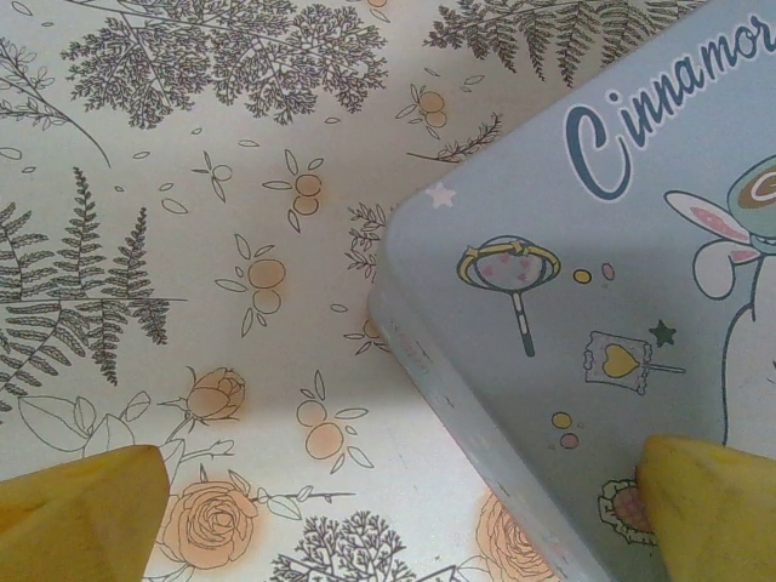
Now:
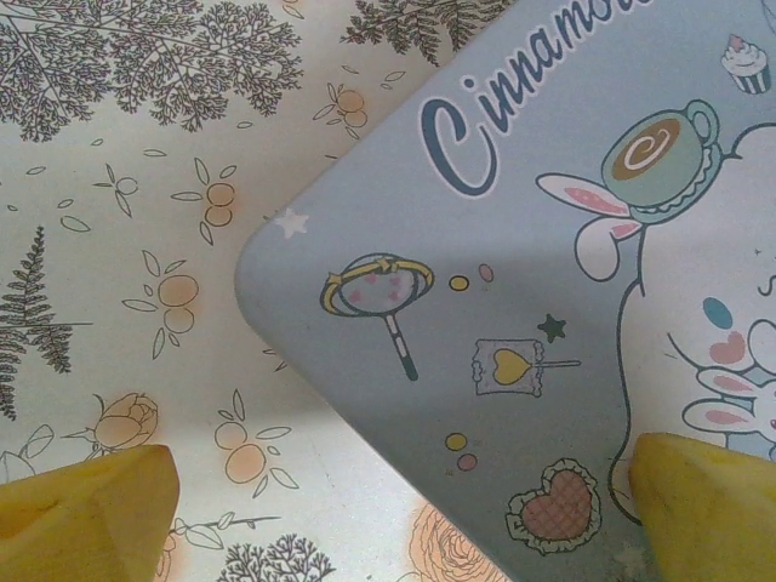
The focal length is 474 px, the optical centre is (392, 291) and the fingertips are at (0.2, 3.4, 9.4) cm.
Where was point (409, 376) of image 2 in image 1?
[526, 352]
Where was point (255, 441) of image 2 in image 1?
[334, 420]
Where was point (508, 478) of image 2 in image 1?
[605, 463]
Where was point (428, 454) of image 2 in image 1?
[535, 427]
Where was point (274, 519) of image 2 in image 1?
[350, 495]
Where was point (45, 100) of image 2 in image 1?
[151, 90]
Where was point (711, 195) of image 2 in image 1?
out of view
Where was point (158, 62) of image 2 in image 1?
[253, 58]
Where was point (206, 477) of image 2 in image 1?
[288, 451]
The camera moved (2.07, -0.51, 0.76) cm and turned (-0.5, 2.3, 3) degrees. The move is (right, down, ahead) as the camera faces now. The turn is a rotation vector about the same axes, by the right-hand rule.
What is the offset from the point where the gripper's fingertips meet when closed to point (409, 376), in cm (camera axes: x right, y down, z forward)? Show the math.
In image 1: (526, 352)
Lens distortion: small
Without the rotation = (526, 352) rotated by (0.5, -2.3, -3) degrees = (508, 341)
Parallax in x = 508 - 409 = 99 px
Pixels from centre = 508 - 392 = 116 px
Depth = (focal length * move right - pixels from centre * move ahead) / parallax = (474 * 2.07 - 116 * 0.76) / 99 = (981.18 - 88.16) / 99 = 893.02 / 99 = 9.0 cm
Right of the camera = (x - centre x) * depth / focal length = (409 - 392) * 9.0 / 474 = 0.3 cm
Down from the camera = (y - centre y) * depth / focal length = (376 - 291) * 9.0 / 474 = 1.6 cm
Offset = (right, down, depth) - fingertips = (0.3, 1.6, 9.0) - (0.2, 3.4, 9.4) = (0.1, -1.8, -0.4) cm
Is that point where the fingertips would close? maybe
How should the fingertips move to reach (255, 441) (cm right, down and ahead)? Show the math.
In image 1: (334, 420)
Lens distortion: small
Without the rotation = (334, 420) rotated by (0.5, -2.3, -3) degrees = (322, 420)
Parallax in x = 322 - 255 = 67 px
Pixels from centre = 322 - 392 = -70 px
Depth = (focal length * move right - pixels from centre * move ahead) / parallax = (474 * 2.07 - (-70) * 0.76) / 67 = (981.18 - (-53.2)) / 67 = 1034.38 / 67 = 15.4 cm
Right of the camera = (x - centre x) * depth / focal length = (255 - 392) * 15.4 / 474 = -4.5 cm
Down from the camera = (y - centre y) * depth / focal length = (441 - 291) * 15.4 / 474 = 4.9 cm
Offset = (right, down, depth) - fingertips = (-4.5, 4.9, 15.4) - (0.2, 3.4, 9.4) = (-4.7, 1.5, 6.0) cm
Is that point where the fingertips would close? no
